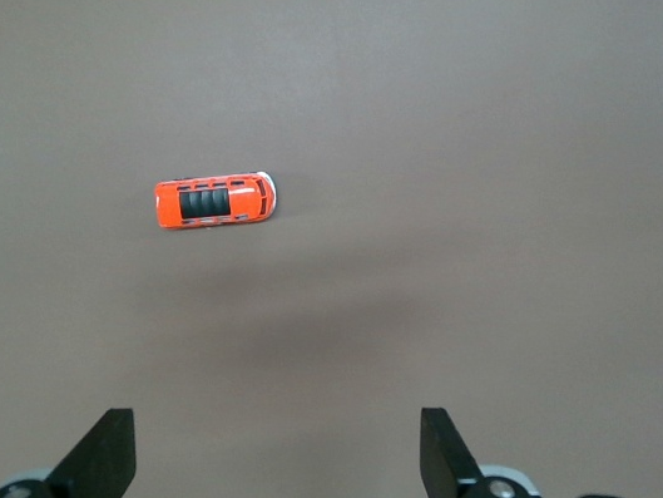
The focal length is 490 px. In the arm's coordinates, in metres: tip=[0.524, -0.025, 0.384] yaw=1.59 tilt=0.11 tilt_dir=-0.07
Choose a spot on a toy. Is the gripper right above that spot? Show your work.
Toy: pixel (226, 198)
Going straight down, the gripper lands at: (303, 218)
Error right in the image: about -0.076 m
Error up in the image: about 0.031 m
Image right, in the arm's axes = (cos(yaw), sin(yaw)) = (cos(1.59), sin(1.59)) = (-0.019, 1.000)
Image up, in the arm's axes = (-sin(yaw), cos(yaw)) = (-1.000, -0.019)
Move = error right * image right + error up * image up = -0.076 * (-0.019, 1.000) + 0.031 * (-1.000, -0.019) = (-0.030, -0.077) m
New position = tip + move = (0.524, -0.025) + (-0.030, -0.077) = (0.494, -0.102) m
Distance to move = sqrt((-0.030)^2 + (-0.077)^2) = 0.083 m
Lined up (within 0.02 m)? 0.083 >= 0.02, so no
